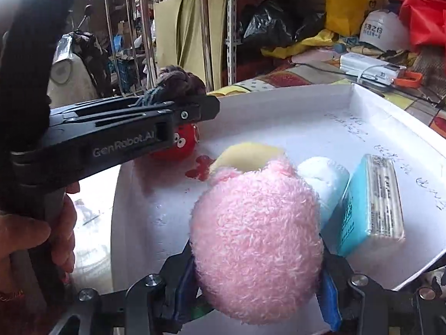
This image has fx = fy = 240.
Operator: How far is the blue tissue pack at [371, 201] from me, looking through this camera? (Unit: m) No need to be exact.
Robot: 0.12
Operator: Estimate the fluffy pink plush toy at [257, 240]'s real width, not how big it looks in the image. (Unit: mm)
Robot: 51
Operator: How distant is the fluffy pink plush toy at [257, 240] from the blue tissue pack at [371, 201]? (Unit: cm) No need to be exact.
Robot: 7
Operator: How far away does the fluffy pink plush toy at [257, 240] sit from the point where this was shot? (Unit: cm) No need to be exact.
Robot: 8
